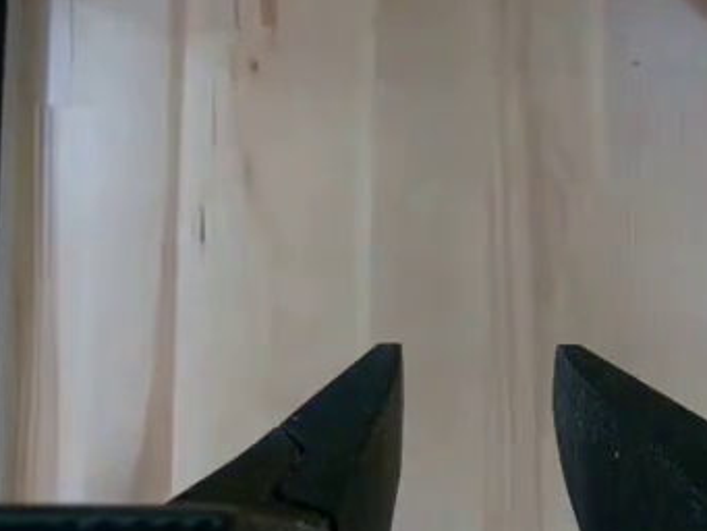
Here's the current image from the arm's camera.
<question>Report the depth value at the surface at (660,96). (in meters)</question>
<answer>About 0.237 meters</answer>
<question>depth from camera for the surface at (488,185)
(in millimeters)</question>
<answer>About 258 millimeters</answer>
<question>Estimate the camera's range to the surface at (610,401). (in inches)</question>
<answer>About 3.1 inches</answer>
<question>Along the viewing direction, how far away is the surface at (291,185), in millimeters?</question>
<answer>About 284 millimeters</answer>
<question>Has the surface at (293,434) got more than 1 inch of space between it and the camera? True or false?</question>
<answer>True</answer>
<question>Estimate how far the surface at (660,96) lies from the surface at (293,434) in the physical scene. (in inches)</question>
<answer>About 8.6 inches</answer>
